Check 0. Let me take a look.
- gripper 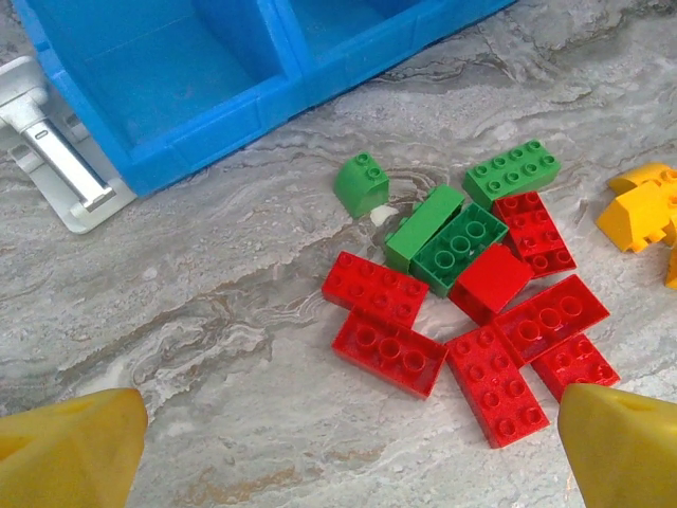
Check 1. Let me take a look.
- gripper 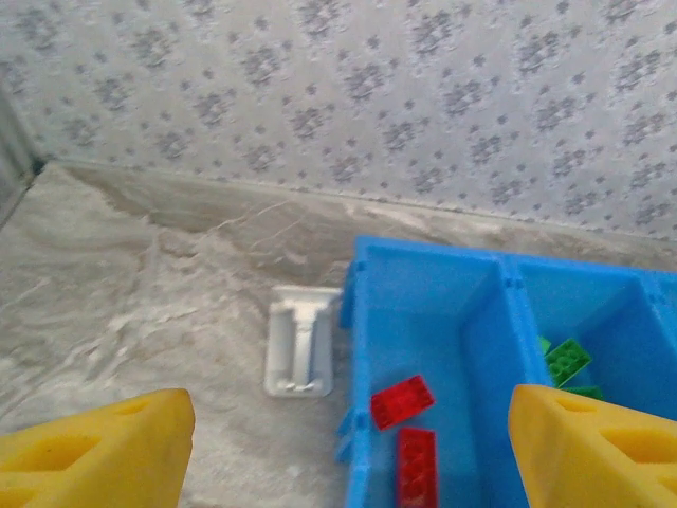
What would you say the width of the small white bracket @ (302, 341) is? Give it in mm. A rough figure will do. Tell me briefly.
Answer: The small white bracket @ (302, 341) is approximately 68 millimeters in width.
